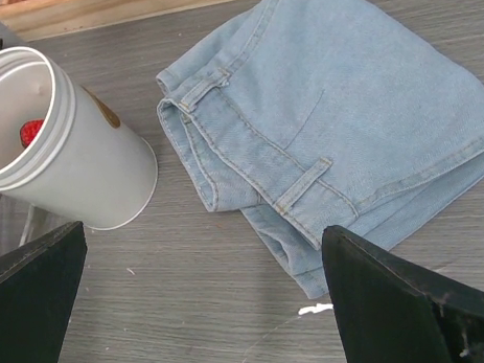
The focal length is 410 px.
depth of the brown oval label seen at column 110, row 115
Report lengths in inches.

13.4 in.

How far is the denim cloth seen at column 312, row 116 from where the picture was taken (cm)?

35.1 cm.

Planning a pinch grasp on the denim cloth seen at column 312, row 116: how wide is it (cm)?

21.8 cm.

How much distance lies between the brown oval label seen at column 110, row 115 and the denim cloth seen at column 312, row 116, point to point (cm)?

17.0 cm.

